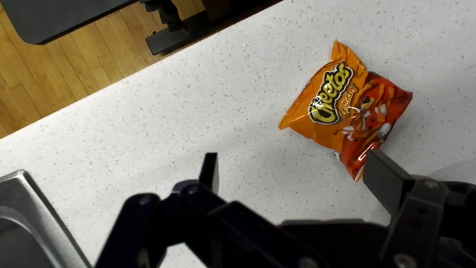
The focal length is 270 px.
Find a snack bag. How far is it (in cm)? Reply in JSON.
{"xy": [349, 105], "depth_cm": 28.3}
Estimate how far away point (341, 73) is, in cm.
29.2
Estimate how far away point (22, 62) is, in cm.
109.4
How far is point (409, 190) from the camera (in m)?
0.122
